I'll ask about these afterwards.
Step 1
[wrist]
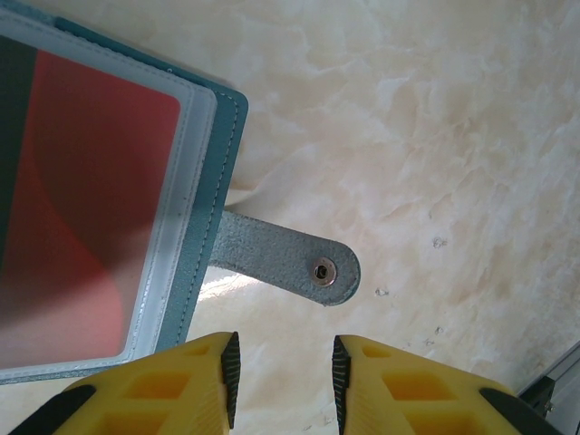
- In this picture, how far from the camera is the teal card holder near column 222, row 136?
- 4.7 in
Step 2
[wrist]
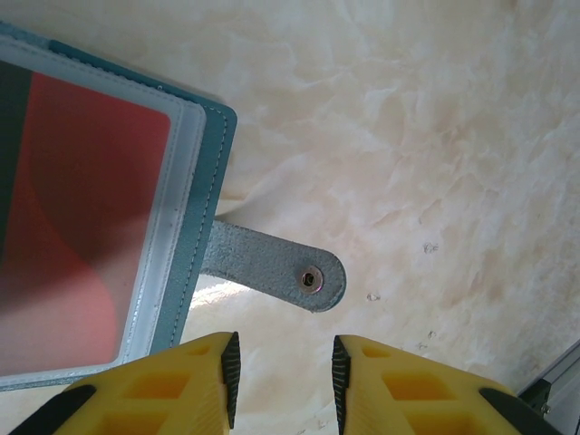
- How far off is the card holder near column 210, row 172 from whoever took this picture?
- 4.9 in
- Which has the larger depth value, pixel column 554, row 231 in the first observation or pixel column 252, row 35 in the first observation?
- pixel column 554, row 231 in the first observation
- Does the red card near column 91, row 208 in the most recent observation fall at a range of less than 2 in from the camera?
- no
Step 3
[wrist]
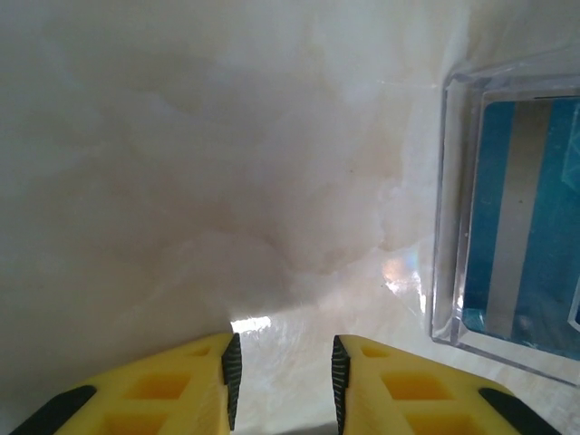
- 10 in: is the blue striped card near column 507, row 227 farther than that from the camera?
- no
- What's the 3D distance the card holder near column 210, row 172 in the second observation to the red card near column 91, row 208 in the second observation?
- 1.6 in
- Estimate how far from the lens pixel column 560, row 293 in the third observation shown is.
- 4.6 in
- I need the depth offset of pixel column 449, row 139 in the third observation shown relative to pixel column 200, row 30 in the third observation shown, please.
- 1.9 in
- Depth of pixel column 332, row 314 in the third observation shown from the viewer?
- 4.4 in
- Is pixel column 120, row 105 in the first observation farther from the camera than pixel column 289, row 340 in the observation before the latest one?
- no
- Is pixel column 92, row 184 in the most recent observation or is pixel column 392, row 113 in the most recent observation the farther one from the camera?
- pixel column 392, row 113 in the most recent observation
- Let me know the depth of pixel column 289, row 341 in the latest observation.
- 4.1 in
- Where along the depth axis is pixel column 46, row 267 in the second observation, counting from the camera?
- 4.0 in
